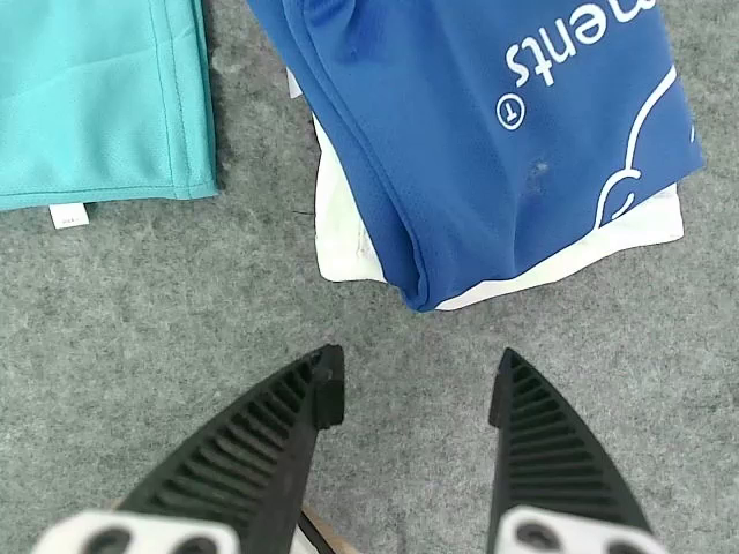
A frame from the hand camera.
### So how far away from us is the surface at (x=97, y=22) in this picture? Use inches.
Close to 8.6 inches.

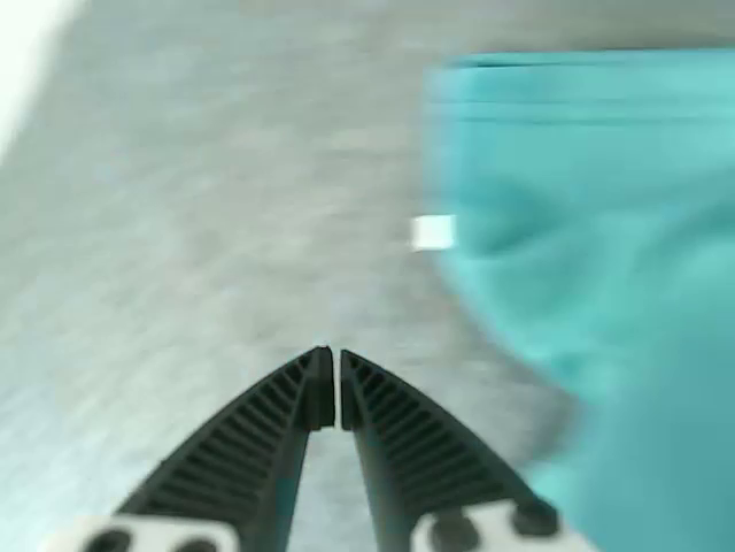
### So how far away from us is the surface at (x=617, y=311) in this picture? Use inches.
Close to 6.8 inches.

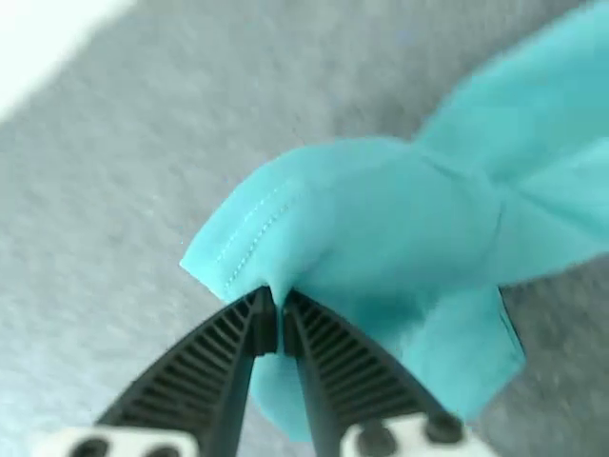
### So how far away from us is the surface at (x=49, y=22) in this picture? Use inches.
Close to 14.7 inches.

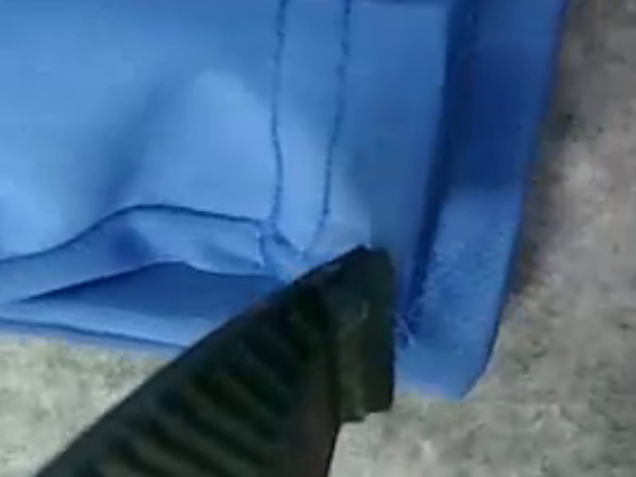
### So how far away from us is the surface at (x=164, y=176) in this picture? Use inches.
Close to 4.8 inches.

